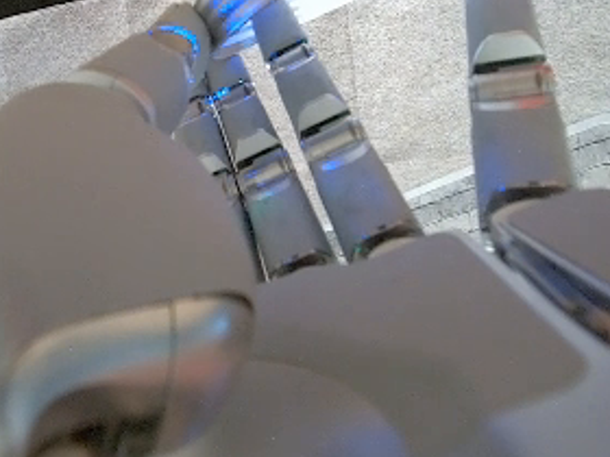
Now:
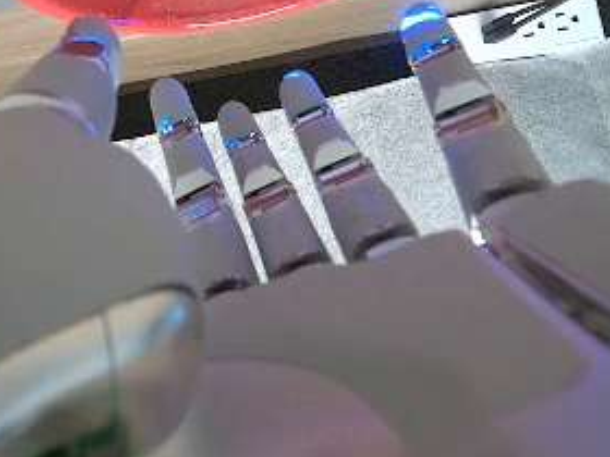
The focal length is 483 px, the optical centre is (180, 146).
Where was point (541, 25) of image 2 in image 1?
out of view
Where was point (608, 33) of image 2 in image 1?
out of view
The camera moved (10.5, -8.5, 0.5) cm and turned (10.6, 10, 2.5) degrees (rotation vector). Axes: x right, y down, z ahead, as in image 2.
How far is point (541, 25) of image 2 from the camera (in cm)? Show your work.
Same point in image 1: out of view, so can't triangulate
Estimated depth ≈ 44.3 cm
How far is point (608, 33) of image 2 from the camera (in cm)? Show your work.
Same point in image 1: out of view, so can't triangulate
Estimated depth ≈ 45.4 cm
